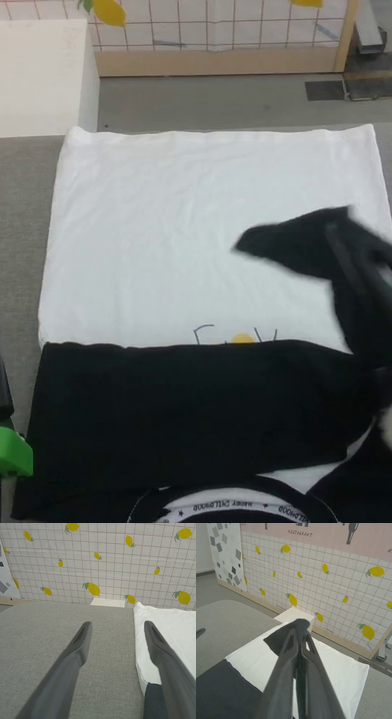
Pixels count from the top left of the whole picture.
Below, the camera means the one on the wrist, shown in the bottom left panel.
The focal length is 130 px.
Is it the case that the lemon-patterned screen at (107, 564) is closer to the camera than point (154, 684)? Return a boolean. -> False
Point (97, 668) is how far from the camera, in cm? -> Approximately 22.3 centimetres.
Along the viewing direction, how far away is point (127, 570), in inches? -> Approximately 31.5 inches.
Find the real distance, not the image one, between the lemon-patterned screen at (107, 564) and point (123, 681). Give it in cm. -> Approximately 74.9 centimetres.
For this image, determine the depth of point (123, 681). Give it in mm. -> Approximately 200 millimetres.
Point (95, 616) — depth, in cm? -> Approximately 36.3 centimetres.
